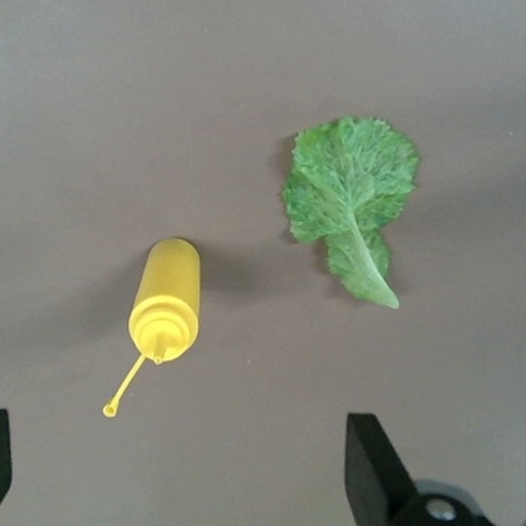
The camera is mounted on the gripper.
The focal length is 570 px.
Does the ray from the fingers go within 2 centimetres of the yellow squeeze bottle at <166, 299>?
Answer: Nope.
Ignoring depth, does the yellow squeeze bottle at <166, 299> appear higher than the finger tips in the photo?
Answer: Yep.
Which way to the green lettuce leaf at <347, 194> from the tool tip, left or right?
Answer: right
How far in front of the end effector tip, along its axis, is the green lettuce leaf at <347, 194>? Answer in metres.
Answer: 0.328
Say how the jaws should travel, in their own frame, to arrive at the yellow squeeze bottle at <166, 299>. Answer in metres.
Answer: 0.024 to the left, 0.022 down, 0.228 forward
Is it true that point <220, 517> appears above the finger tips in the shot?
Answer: Nope.
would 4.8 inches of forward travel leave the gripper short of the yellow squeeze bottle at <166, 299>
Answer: Yep.
